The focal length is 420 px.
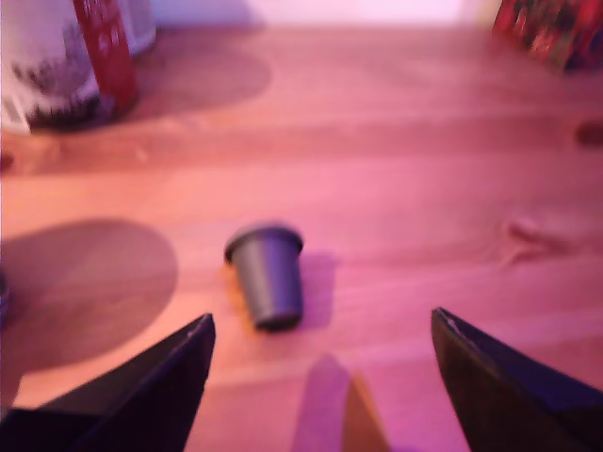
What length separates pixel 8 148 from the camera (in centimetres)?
27.1

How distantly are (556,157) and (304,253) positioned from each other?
0.199 meters

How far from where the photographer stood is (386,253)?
8.83 inches

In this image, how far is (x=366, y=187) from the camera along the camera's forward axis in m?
0.262

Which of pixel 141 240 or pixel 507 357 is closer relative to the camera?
pixel 507 357

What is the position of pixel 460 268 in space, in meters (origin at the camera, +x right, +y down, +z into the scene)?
(0.080, 0.020, 0.219)

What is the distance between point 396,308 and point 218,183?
129 mm

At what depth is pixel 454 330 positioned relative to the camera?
10.9cm

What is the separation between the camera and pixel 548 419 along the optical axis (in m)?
0.072

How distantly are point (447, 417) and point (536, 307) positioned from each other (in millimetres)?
77

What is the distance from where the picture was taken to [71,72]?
26.0cm

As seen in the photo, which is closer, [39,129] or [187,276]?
[187,276]

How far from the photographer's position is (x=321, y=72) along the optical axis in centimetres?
37.0

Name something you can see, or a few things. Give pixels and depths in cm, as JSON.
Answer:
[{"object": "black capsule", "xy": [268, 275], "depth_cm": 17.7}]

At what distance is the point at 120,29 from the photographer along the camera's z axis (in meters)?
0.282

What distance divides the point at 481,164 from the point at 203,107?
20.3 centimetres

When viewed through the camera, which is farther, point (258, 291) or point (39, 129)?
point (39, 129)

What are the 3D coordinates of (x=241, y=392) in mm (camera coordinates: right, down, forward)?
(-25, 64, 168)
